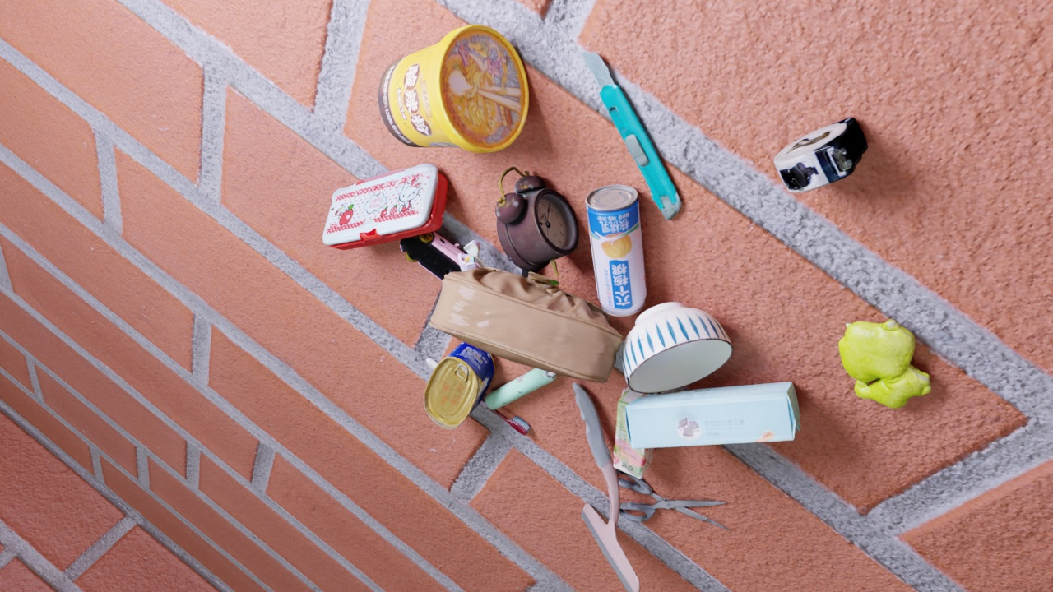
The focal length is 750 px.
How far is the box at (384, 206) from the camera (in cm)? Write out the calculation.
Endpoints: (324, 225), (447, 192)
Physical span ≈ 15.7 cm
Span in the image = √((447 − 324)² + (225 − 192)²) = 127 px
Distance from the camera = focal length × physical span / span in the image = 750 × 15.7 / 127 = 92.7 cm
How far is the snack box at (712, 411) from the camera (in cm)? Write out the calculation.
Endpoints: (627, 422), (799, 410)
Physical span ≈ 18.5 cm
Span in the image = √((799 − 627)² + (422 − 410)²) = 172 px
Distance from the camera = focal length × physical span / span in the image = 750 × 18.5 / 172 = 80.7 cm
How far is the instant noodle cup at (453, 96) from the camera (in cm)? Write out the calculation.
Endpoints: (379, 89), (528, 89)
Physical span ≈ 15.0 cm
Span in the image = 528 − 379 = 149 px
Distance from the camera = focal length × physical span / span in the image = 750 × 15.0 / 149 = 75.5 cm
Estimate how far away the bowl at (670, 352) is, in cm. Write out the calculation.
Endpoints: (620, 350), (732, 350)
Physical span ≈ 12.0 cm
Span in the image = 732 − 620 = 112 px
Distance from the camera = focal length × physical span / span in the image = 750 × 12.0 / 112 = 80.4 cm
